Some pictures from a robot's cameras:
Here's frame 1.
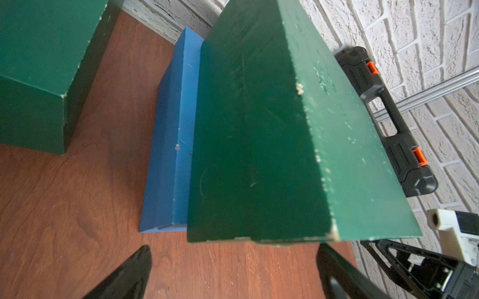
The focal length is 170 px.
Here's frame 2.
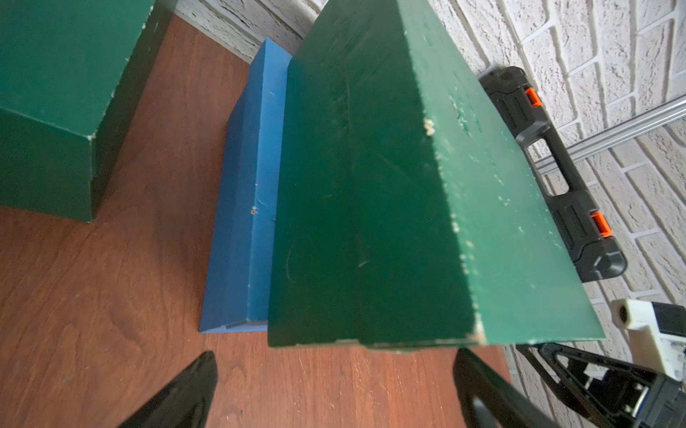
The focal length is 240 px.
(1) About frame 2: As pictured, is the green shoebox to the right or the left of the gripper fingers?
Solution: Left
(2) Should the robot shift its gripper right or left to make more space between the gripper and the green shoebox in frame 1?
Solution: Right
